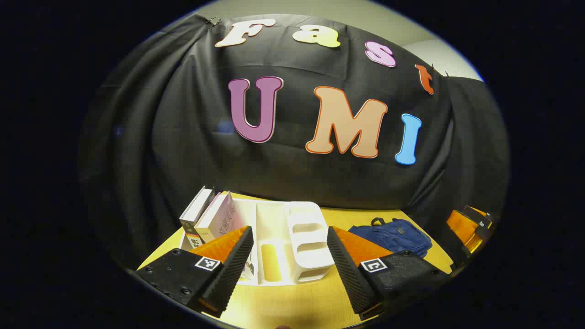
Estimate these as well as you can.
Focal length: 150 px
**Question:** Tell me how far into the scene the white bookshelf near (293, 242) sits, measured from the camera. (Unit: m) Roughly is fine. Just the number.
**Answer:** 0.27

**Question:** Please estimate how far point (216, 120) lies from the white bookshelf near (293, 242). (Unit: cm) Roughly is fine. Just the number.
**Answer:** 61

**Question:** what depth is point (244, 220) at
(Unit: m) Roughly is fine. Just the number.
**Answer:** 0.39

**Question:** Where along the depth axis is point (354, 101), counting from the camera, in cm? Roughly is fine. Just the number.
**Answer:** 47

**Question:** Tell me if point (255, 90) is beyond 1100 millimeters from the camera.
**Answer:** No

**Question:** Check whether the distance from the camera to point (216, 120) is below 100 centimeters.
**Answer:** Yes

